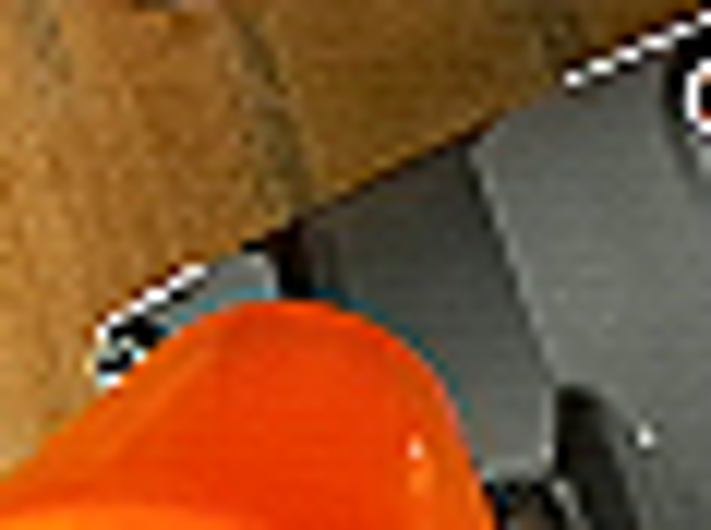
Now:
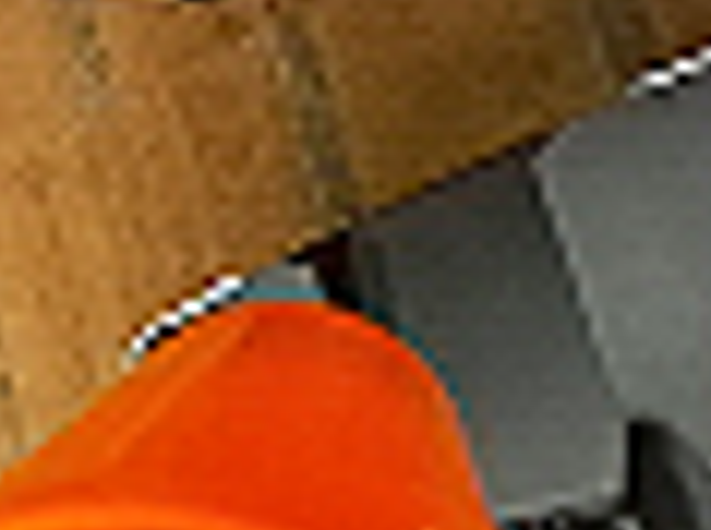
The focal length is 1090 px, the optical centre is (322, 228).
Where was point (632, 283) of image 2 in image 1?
[562, 264]
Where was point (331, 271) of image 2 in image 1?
[285, 258]
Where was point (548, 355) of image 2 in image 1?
[487, 333]
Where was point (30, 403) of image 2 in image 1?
out of view
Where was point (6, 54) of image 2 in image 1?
out of view
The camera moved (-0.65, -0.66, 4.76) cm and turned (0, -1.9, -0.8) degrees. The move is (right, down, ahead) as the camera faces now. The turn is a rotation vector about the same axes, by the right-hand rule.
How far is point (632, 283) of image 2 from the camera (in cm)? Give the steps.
In image 1: (562, 264)
Lens distortion: small
Without the rotation = (562, 264) rotated by (0, 1.9, 0.8) degrees = (600, 268)
Shift in x = 600 - 632 = -32 px
Pixels from centre = 600 - 322 = 278 px
Depth = (focal length * move right - pixels from centre * move ahead) / shift = (1090 * (-0.65) - 278 * 4.76) / (-32) = (-708.5 - 1323.28) / (-32) = -2031.78 / (-32) = 63.5 cm
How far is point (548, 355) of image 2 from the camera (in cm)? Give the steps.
In image 1: (487, 333)
Lens distortion: small
Without the rotation = (487, 333) rotated by (0, 1.9, 0.8) degrees = (523, 336)
Shift in x = 523 - 548 = -25 px
Pixels from centre = 523 - 322 = 201 px
Depth = (focal length * move right - pixels from centre * move ahead) / shift = (1090 * (-0.65) - 201 * 4.76) / (-25) = (-708.5 - 956.76) / (-25) = -1665.26 / (-25) = 66.6 cm
